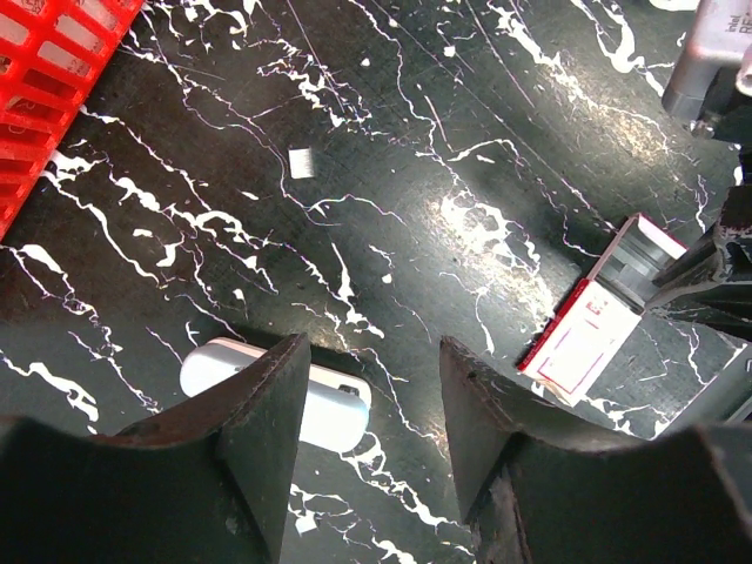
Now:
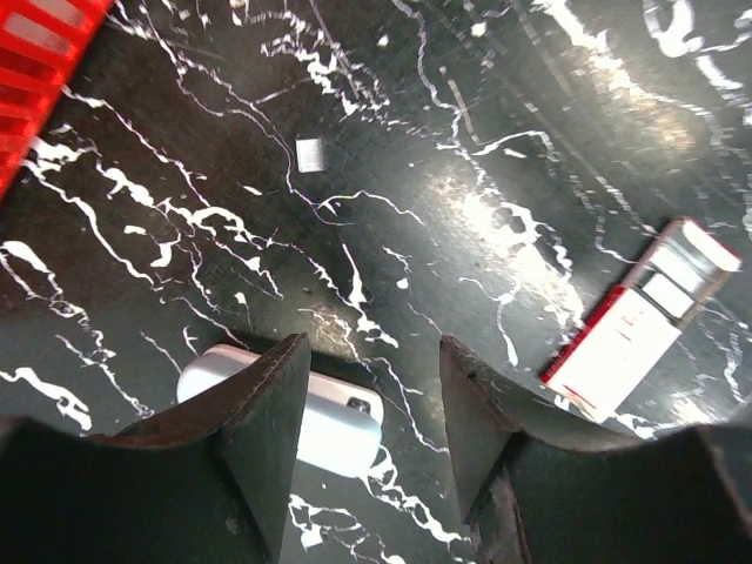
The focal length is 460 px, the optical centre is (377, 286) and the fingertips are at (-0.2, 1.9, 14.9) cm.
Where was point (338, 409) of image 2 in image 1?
[330, 391]
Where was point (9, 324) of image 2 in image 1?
[25, 322]
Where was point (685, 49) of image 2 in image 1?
[632, 67]
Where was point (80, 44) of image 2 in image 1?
[98, 67]
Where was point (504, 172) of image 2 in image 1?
[477, 176]
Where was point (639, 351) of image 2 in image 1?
[606, 338]
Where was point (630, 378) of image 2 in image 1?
[599, 364]
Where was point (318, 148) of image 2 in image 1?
[309, 156]
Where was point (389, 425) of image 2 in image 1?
[377, 411]
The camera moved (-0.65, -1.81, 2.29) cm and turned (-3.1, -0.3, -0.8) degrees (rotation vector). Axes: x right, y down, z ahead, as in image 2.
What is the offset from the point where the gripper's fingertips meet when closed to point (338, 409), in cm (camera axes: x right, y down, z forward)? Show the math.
Same point in image 1: (330, 391)
Lens distortion: small
Without the rotation = (330, 391) rotated by (3.1, 0.3, 0.8) degrees = (332, 364)
Shift in y = 364 - 409 = -45 px
Pixels from centre = 364 - 286 = 78 px
Depth = (focal length * move down - pixels from centre * move ahead) / shift = (460 * (-1.81) - 78 * 2.29) / (-45) = (-832.6 - 178.62) / (-45) = -1011.22 / (-45) = 22.5 cm
Right of the camera = (x - centre x) * depth / focal length = (338 - 377) * 22.5 / 460 = -1.9 cm
Down from the camera = (y - centre y) * depth / focal length = (409 - 286) * 22.5 / 460 = 6.0 cm
From the fingertips = (right, down, depth) - fingertips = (-1.9, 6.0, 22.5) - (-0.2, 1.9, 14.9) = (-1.7, 4.1, 7.6) cm
Between the fingers? no
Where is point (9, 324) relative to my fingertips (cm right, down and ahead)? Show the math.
Same point in image 1: (25, 322)
Lens distortion: small
Without the rotation = (25, 322) rotated by (3.1, 0.3, 0.8) degrees = (29, 292)
Shift in y = 292 - 324 = -32 px
Pixels from centre = 292 - 286 = 6 px
Depth = (focal length * move down - pixels from centre * move ahead) / shift = (460 * (-1.81) - 6 * 2.29) / (-32) = (-832.6 - 13.74) / (-32) = -846.34 / (-32) = 26.4 cm
Right of the camera ≈ -21.4 cm
Down from the camera ≈ 2.3 cm
From the fingertips = (right, down, depth) - fingertips = (-21.4, 2.3, 26.4) - (-0.2, 1.9, 14.9) = (-21.2, 0.4, 11.5) cm
Between the fingers? no
